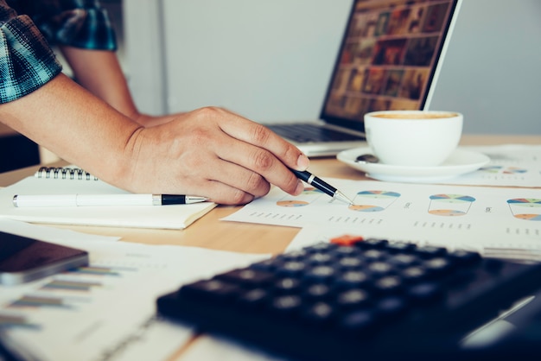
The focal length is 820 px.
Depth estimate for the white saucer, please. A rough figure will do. About 73 centimetres
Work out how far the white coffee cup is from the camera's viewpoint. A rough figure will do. About 73 centimetres
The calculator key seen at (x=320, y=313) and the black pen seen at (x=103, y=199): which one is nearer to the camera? The calculator key
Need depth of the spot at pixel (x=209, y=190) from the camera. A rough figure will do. About 67 centimetres
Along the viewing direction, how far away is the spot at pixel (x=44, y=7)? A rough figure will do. About 102 centimetres
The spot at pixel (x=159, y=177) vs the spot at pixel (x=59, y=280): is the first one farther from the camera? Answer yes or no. Yes
